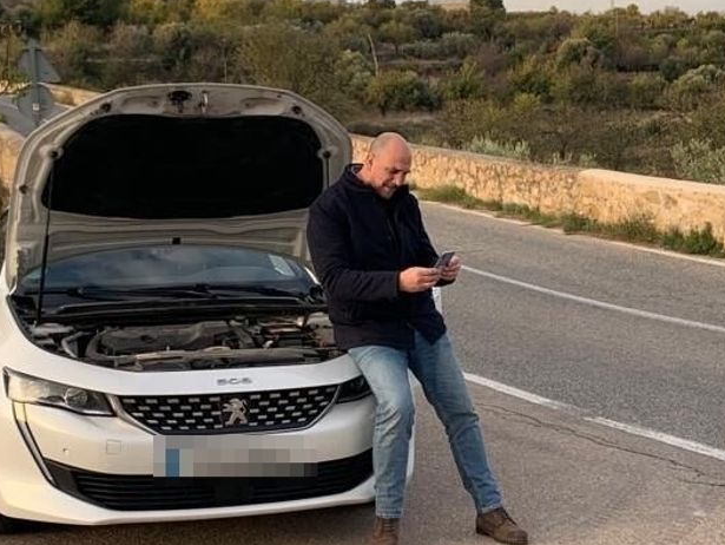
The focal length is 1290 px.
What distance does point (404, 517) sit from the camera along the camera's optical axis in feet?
18.7

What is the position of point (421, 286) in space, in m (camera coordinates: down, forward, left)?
(0.05, 5.02, -0.23)

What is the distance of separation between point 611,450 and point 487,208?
12638 millimetres

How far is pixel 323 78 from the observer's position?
38.9 m

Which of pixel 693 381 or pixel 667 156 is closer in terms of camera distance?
pixel 693 381

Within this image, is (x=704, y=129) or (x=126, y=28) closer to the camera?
(x=704, y=129)

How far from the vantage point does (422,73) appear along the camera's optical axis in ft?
194

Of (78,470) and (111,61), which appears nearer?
(78,470)

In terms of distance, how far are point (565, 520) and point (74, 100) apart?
123 feet

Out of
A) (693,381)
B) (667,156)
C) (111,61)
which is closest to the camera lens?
(693,381)

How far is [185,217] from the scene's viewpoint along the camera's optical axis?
657cm

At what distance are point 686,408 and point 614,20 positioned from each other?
2574 inches

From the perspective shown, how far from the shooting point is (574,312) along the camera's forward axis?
36.6ft

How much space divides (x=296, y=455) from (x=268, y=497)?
198 mm

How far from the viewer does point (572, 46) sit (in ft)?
182

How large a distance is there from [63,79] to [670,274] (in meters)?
48.4

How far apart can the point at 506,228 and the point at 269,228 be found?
10.8 meters

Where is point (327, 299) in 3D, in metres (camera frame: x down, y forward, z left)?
(0.11, 5.28, 0.14)

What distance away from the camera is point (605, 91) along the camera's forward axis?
4373 cm

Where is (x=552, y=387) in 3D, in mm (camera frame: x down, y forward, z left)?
(738, 8296, -1219)

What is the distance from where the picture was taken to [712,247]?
1420 centimetres

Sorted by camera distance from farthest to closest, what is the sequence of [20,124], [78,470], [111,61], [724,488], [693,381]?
[111,61] > [20,124] > [693,381] > [724,488] > [78,470]

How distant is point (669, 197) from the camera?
1500 cm
